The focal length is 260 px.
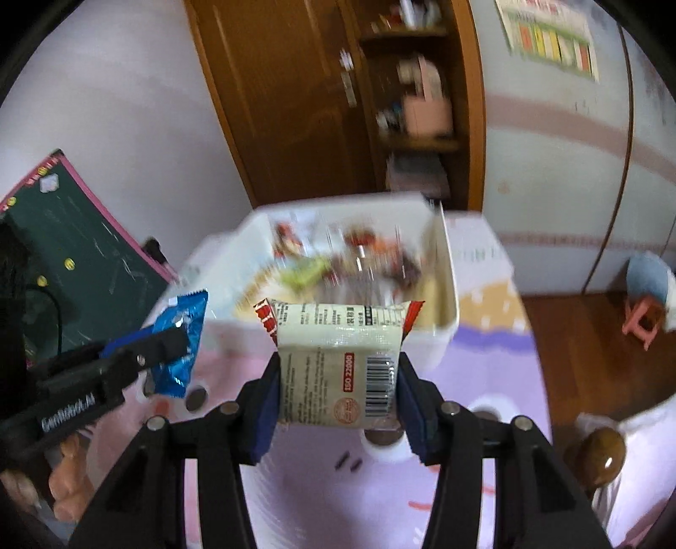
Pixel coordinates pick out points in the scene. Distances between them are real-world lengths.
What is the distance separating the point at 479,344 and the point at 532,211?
0.832m

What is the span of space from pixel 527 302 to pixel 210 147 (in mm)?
1904

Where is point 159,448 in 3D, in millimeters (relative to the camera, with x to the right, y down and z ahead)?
(-50, 44, 48)

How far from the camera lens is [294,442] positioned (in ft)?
0.768

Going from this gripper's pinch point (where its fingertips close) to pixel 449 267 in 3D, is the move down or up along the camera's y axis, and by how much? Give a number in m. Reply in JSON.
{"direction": "up", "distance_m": 0.061}

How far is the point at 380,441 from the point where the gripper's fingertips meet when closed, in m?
0.149

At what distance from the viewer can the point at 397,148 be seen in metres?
0.794

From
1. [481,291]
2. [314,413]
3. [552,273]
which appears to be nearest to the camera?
[314,413]

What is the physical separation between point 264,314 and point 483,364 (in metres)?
0.251

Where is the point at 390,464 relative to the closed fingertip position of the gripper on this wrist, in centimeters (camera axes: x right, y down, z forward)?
(4.7, 12.8, 7.2)

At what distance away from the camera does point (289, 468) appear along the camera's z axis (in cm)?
21.4

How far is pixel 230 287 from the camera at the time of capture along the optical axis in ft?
1.224

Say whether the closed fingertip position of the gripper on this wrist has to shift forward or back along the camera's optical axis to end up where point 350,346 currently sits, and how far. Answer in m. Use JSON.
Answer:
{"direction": "back", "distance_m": 0.030}

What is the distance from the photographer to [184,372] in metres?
0.143

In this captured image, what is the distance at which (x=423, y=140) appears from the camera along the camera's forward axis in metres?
0.765

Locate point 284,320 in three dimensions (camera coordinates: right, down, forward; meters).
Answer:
(-0.023, 0.012, 0.107)

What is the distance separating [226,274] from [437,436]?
0.367 metres

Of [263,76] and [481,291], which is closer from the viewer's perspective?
[481,291]

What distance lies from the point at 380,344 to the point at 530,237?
108.6cm

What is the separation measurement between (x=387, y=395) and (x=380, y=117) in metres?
1.297

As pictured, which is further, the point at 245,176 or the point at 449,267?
the point at 245,176

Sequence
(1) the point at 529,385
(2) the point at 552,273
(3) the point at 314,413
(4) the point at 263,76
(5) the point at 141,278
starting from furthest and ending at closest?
(4) the point at 263,76 → (2) the point at 552,273 → (5) the point at 141,278 → (1) the point at 529,385 → (3) the point at 314,413

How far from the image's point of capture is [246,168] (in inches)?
58.12

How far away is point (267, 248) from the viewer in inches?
18.46

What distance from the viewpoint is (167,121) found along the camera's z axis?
841 millimetres

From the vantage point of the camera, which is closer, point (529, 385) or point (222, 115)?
point (529, 385)

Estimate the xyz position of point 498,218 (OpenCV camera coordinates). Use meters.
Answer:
(0.599, -0.271, 0.811)
